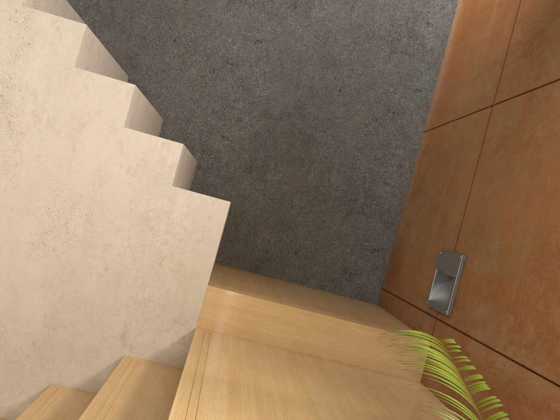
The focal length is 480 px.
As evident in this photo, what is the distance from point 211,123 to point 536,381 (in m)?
2.06

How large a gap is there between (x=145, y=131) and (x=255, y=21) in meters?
0.98

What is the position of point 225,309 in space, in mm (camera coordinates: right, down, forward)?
(-230, 418, 2029)

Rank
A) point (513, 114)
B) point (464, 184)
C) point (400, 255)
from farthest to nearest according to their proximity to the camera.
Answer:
point (400, 255)
point (464, 184)
point (513, 114)

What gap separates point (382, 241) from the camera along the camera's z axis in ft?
9.55

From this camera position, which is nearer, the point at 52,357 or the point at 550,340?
the point at 550,340

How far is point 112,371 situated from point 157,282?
403 millimetres

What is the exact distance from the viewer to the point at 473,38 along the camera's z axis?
255 cm

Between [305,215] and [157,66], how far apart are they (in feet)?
3.96

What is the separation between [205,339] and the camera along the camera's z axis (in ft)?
6.16

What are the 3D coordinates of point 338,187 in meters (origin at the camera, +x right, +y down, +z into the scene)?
(0.35, -0.13, 2.88)

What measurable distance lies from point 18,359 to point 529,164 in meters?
2.10

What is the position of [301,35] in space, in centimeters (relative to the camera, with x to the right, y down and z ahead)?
(13, -103, 286)

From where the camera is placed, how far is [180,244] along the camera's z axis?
2.01m

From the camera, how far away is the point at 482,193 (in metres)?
2.02

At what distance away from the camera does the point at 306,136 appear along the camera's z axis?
286 cm

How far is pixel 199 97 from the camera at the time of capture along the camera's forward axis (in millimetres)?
2800

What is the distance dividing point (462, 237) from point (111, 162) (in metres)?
1.51

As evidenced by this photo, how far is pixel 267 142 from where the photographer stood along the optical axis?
2841 millimetres

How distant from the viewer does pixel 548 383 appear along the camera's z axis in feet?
4.48

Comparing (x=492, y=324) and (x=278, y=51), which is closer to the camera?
(x=492, y=324)

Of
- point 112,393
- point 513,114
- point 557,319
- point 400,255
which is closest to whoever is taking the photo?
point 557,319

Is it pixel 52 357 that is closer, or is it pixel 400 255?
pixel 52 357
